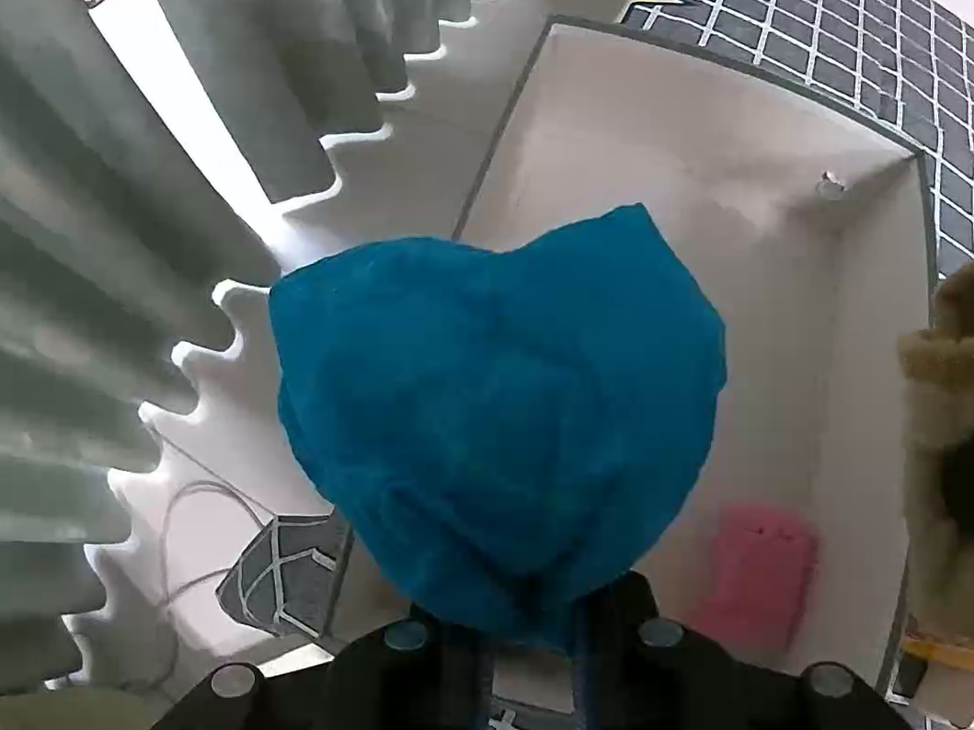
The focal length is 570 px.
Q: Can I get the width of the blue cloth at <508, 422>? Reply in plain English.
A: Around 6.4 cm across.
